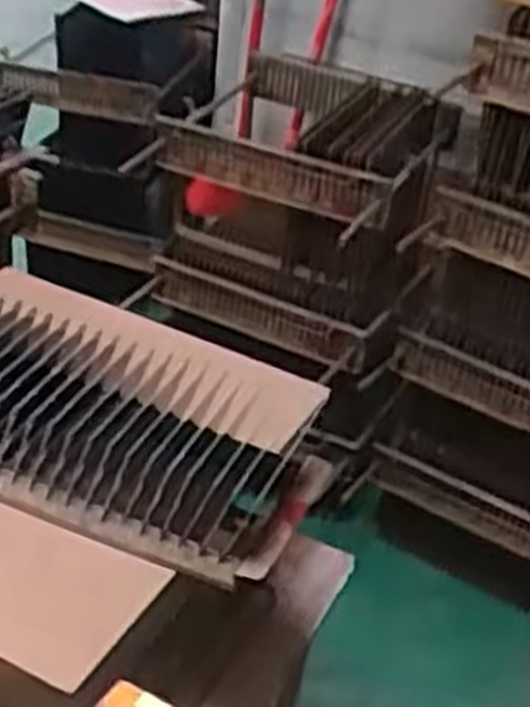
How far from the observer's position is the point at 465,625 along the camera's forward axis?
1908mm

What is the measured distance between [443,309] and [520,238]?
0.256 m

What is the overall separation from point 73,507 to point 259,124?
1348 millimetres

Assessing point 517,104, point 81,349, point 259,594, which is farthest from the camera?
point 517,104

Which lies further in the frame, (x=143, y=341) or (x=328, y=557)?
(x=328, y=557)

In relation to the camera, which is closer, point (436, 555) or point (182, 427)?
point (182, 427)

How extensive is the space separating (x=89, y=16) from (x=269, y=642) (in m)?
1.555

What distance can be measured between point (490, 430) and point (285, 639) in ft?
2.735

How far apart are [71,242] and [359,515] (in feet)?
3.239

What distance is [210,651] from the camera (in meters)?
1.203

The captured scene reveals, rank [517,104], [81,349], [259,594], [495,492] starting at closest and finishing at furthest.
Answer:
1. [81,349]
2. [259,594]
3. [517,104]
4. [495,492]

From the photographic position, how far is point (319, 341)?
1.846 metres

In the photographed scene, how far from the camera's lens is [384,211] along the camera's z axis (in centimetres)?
168.1

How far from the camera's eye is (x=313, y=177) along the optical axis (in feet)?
5.555

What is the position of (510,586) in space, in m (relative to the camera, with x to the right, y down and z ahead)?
(0.446, 0.425, 1.942)

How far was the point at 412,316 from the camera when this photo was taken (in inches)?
76.29

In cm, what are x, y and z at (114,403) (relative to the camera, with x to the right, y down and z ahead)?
(-14.6, 4.9, 102.9)

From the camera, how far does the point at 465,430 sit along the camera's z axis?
1.960 metres

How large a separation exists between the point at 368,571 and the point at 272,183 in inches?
29.82

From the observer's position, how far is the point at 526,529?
191.9cm

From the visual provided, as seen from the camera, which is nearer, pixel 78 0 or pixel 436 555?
pixel 436 555

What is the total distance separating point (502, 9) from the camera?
1.580m

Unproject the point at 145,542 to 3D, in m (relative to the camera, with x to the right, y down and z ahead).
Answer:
(-0.105, 0.167, 0.925)
